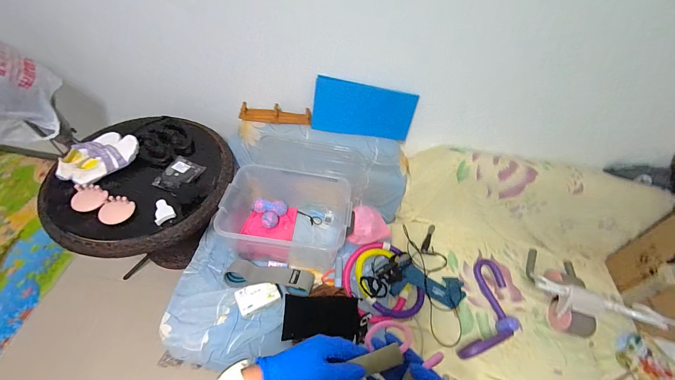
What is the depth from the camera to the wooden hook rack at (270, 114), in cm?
121.4
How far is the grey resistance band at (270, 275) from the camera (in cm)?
105.8
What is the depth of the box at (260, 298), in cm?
104.5
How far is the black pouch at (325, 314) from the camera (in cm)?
100.5
